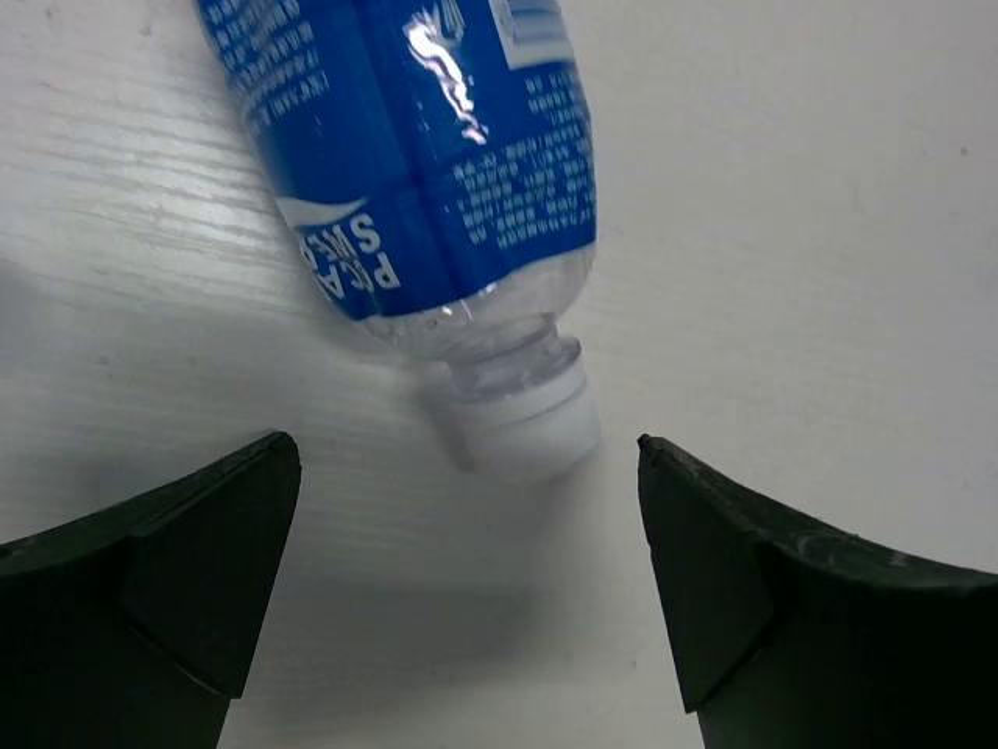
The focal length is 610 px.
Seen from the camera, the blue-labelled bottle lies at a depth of 0.094 metres.
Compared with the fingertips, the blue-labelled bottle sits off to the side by 0.005 metres to the left.
